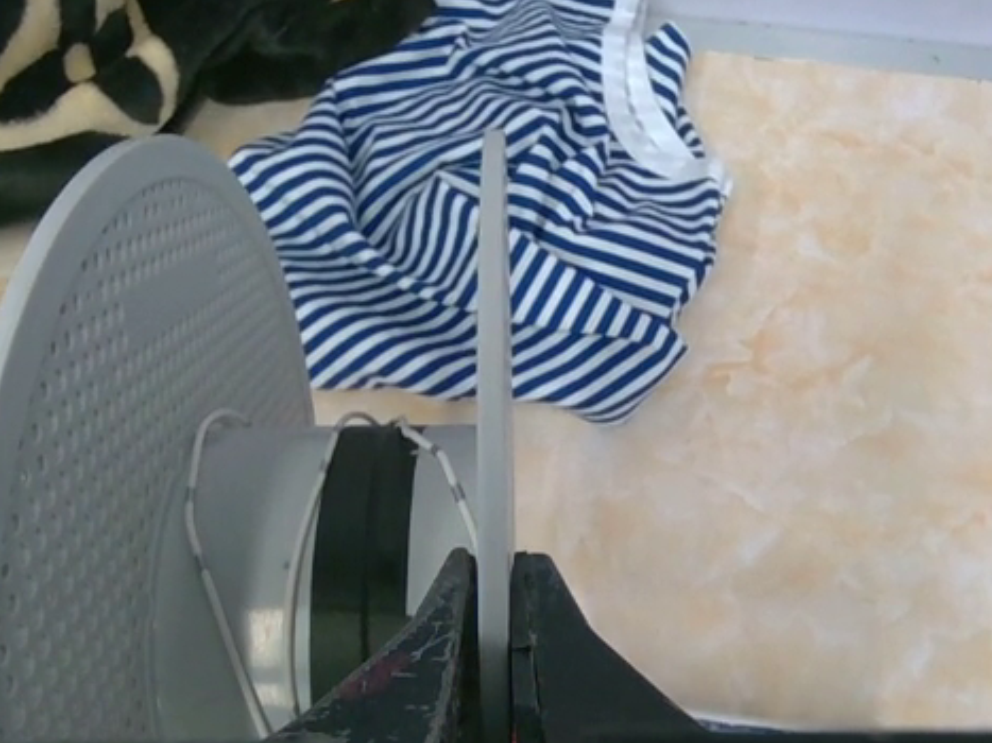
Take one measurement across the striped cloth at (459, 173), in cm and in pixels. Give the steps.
Actual size ≈ 22.3 cm
Opposite edges: (247, 147), (723, 206)
Apparent size = √((723 - 247)² + (206 - 147)²) = 480 px
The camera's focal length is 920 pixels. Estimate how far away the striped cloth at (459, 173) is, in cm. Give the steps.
Depth = focal length · actual size / apparent size = 920 · 22.3 / 480 = 42.7 cm
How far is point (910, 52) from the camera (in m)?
0.48
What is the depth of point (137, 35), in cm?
41.2
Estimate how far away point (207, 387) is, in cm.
18.0
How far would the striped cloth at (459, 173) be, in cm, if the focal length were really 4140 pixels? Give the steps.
Depth = focal length · actual size / apparent size = 4140 · 22.3 / 480 = 192.3 cm
